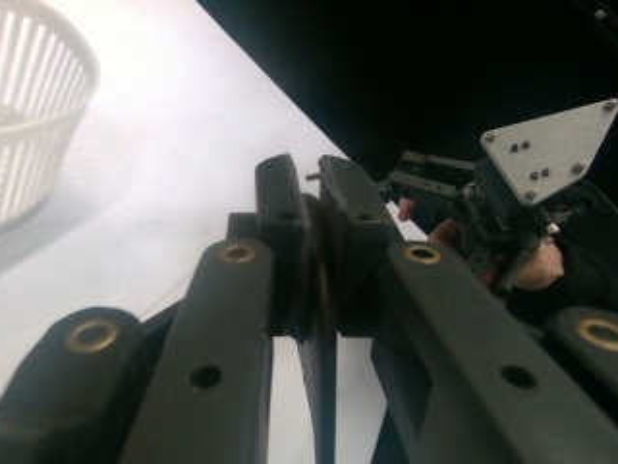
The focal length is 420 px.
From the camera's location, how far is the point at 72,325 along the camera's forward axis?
2.40 inches

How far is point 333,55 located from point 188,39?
75.0cm

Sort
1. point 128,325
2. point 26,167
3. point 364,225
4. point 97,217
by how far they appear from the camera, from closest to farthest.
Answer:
point 128,325 → point 364,225 → point 26,167 → point 97,217

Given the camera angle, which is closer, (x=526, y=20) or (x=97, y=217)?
(x=97, y=217)

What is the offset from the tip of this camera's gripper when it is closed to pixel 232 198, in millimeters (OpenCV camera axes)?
(-70, -27, 287)

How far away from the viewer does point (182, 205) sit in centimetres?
34.8

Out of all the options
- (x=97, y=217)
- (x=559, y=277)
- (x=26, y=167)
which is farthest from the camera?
(x=559, y=277)

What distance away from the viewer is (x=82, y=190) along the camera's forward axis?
294mm

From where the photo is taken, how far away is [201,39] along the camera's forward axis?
52.4 cm

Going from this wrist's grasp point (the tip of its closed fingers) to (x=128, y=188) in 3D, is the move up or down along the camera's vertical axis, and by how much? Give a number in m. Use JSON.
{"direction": "up", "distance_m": 0.030}

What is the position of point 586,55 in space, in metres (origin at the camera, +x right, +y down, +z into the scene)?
(0.633, -0.406, 1.005)

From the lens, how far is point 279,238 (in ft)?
0.29

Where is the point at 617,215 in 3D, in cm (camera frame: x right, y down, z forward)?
(79.2, -4.2, 113.6)

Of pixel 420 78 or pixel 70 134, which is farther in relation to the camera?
pixel 420 78

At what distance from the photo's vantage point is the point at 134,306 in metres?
0.27

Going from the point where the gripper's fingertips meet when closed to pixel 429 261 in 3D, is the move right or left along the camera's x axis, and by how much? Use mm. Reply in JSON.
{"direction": "right", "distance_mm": 25}

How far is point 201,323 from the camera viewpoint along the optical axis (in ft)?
0.21

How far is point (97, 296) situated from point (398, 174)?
23.6 cm

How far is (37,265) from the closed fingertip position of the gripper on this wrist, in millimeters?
215

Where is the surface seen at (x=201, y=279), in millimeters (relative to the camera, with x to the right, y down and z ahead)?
(-19, 8, 73)

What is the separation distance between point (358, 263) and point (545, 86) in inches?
46.28

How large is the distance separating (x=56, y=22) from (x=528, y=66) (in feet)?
3.58

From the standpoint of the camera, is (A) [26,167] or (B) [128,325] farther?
(A) [26,167]

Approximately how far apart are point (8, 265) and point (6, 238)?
0.02 metres

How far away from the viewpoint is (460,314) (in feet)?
0.21

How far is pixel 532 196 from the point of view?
0.888 feet
